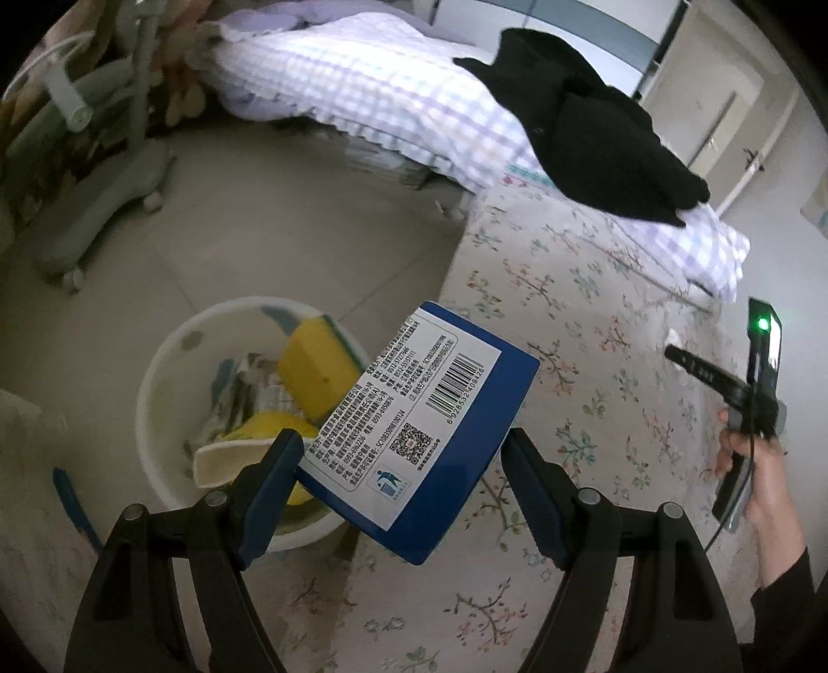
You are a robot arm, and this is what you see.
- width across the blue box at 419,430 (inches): 2
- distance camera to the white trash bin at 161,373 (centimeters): 18
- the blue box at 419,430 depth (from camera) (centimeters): 10
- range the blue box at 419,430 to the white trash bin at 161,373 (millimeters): 198
